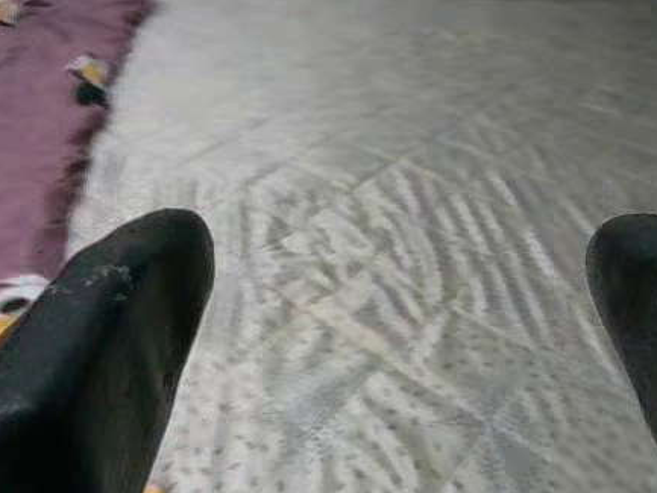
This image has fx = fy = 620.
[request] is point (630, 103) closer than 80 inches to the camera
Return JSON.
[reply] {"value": true}
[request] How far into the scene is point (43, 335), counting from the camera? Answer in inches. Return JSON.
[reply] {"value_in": 2.6}
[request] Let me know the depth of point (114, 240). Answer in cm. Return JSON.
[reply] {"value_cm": 8.3}
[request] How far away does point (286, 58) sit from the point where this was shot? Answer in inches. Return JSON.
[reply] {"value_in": 41.0}
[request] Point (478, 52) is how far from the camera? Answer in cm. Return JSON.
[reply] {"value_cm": 112.0}
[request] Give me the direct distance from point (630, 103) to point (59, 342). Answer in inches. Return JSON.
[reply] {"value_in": 42.7}
